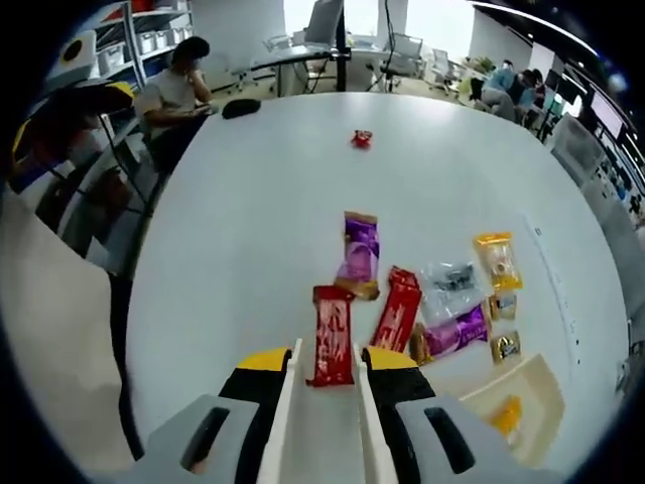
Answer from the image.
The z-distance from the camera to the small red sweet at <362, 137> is 29 cm.
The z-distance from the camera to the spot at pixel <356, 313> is 17 cm.
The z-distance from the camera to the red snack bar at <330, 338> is 15 cm.
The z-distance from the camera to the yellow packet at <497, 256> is 18 cm.
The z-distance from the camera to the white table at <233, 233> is 22 cm.
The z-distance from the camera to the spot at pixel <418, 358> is 15 cm.
